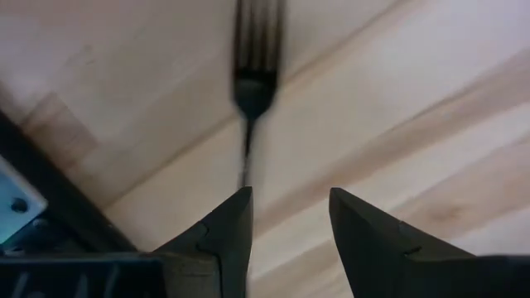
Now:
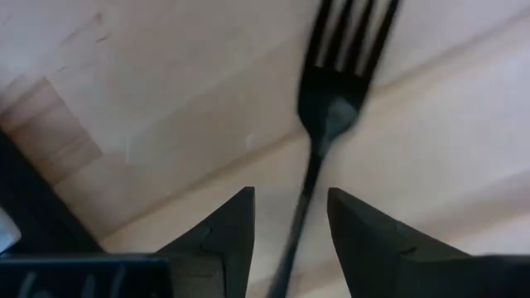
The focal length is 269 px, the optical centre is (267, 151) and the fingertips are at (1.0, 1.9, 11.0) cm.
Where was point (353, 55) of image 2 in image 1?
[264, 57]
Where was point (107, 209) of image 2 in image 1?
[106, 185]
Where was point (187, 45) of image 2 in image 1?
[149, 62]
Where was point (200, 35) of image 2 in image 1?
[158, 54]
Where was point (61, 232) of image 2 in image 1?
[75, 203]
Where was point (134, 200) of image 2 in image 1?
[126, 176]
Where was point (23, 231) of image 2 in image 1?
[49, 201]
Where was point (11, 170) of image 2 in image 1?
[34, 160]
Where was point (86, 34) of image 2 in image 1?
[77, 60]
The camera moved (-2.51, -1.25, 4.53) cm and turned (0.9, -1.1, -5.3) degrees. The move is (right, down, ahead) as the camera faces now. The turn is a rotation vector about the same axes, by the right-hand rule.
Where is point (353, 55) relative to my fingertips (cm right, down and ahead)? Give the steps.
Same point in image 1: (264, 57)
Lens distortion: small
With the camera's turn undone = (264, 57) rotated by (-0.9, 1.1, 5.3) degrees = (278, 62)
Shift in x = 278 - 353 = -75 px
Pixels from centre = 278 - 267 = 11 px
Depth = (focal length * move right - pixels from centre * move ahead) / shift = (269 * (-2.51) - 11 * 4.53) / (-75) = (-675.19 - 49.83) / (-75) = -725.02 / (-75) = 9.7 cm
Right of the camera = (x - centre x) * depth / focal length = (353 - 267) * 9.7 / 269 = 3.1 cm
Down from the camera = (y - centre y) * depth / focal length = (55 - 151) * 9.7 / 269 = -3.5 cm
From the fingertips = (right, down, depth) - fingertips = (3.1, -3.5, 9.7) - (1.0, 1.9, 11.0) = (2.1, -5.4, -1.3) cm
If I closed now, would that point be between the fingertips? no
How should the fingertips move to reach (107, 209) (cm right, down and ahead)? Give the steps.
Same point in image 1: (106, 185)
Lens distortion: small
With the camera's turn undone = (106, 185) rotated by (-0.9, 1.1, 5.3) degrees = (110, 174)
Shift in y = 174 - 209 = -35 px
Pixels from centre = 174 - 151 = 23 px
Depth = (focal length * move down - pixels from centre * move ahead) / shift = (269 * (-1.25) - 23 * 4.53) / (-35) = (-336.25 - 104.19) / (-35) = -440.44 / (-35) = 12.6 cm
Right of the camera = (x - centre x) * depth / focal length = (107 - 267) * 12.6 / 269 = -7.5 cm
Down from the camera = (y - centre y) * depth / focal length = (209 - 151) * 12.6 / 269 = 2.7 cm
From the fingertips = (right, down, depth) - fingertips = (-7.5, 2.7, 12.6) - (1.0, 1.9, 11.0) = (-8.5, 0.8, 1.6) cm
If I closed now, would that point be between the fingertips? no
